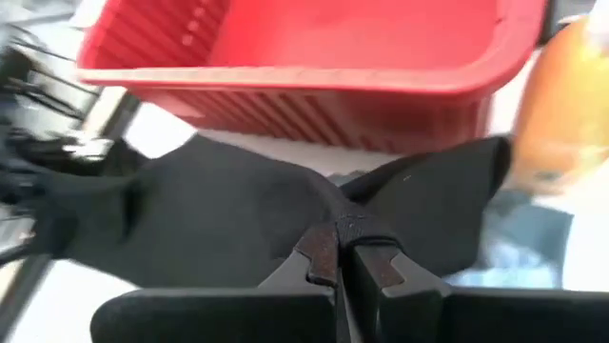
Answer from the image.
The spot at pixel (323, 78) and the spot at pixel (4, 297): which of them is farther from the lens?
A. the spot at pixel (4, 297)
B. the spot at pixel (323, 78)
A.
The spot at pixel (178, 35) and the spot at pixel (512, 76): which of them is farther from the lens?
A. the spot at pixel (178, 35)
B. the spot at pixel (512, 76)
A.
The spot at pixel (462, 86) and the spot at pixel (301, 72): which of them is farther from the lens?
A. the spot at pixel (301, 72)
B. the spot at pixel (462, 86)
A.
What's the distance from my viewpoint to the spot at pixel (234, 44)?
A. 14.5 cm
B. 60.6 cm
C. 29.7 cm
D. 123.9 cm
B.
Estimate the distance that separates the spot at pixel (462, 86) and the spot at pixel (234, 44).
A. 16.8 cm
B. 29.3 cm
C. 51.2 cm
C.
